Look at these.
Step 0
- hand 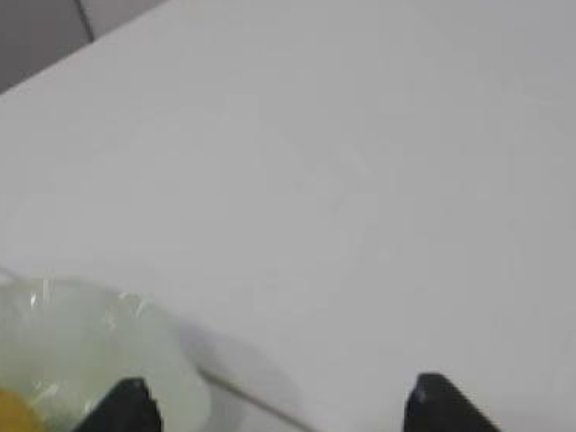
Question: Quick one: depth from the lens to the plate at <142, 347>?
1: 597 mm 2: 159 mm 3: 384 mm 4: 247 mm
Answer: 3: 384 mm

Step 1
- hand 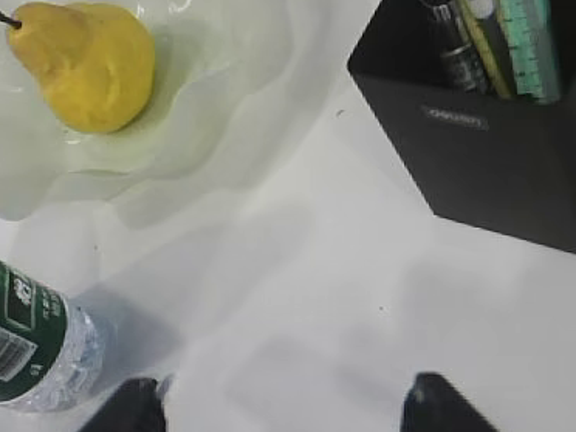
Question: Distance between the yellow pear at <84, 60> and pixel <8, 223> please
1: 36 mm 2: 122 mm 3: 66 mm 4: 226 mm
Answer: 2: 122 mm

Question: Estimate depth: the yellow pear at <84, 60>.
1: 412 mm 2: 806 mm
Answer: 1: 412 mm

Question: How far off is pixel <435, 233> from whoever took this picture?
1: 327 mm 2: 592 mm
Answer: 1: 327 mm

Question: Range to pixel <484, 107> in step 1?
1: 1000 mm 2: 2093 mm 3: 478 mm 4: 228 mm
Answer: 4: 228 mm

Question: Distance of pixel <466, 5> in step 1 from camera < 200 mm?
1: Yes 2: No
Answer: 2: No

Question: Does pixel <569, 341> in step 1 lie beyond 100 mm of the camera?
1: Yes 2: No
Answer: 1: Yes

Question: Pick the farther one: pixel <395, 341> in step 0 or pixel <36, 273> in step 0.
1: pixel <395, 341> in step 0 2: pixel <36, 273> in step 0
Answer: 2: pixel <36, 273> in step 0

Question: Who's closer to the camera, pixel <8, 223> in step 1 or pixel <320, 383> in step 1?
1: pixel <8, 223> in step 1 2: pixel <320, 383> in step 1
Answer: 2: pixel <320, 383> in step 1

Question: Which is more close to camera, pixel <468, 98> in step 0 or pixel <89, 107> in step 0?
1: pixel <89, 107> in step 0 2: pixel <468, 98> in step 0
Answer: 2: pixel <468, 98> in step 0

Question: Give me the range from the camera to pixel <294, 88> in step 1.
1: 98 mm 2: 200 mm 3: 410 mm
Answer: 3: 410 mm

